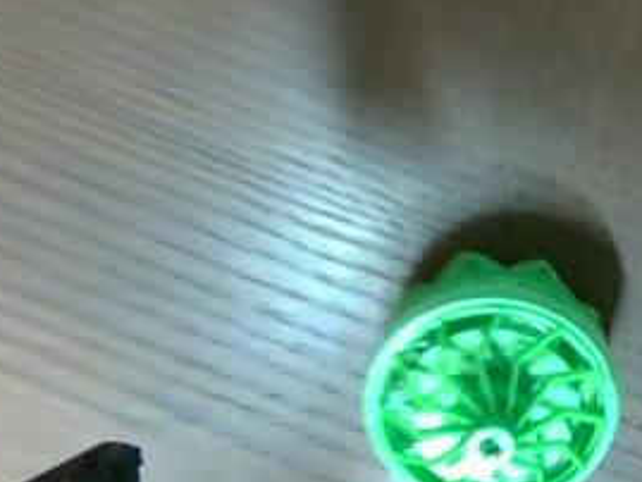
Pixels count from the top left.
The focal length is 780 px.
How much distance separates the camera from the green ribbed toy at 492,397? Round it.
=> roughly 15 cm
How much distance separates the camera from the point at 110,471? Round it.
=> roughly 10 cm
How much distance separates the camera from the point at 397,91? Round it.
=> roughly 16 cm
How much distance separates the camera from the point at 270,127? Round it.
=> roughly 17 cm
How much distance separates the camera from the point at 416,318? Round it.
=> roughly 15 cm
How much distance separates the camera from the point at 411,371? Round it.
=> roughly 15 cm
